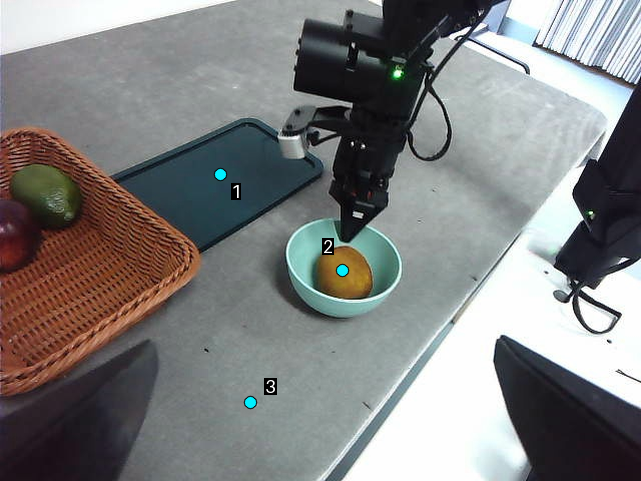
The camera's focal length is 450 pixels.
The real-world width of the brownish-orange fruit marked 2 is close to 58 millimetres.
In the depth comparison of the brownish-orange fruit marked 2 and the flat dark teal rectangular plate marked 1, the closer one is the brownish-orange fruit.
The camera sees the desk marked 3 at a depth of 403 millimetres.
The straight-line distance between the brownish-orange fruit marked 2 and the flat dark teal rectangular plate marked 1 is 240 millimetres.
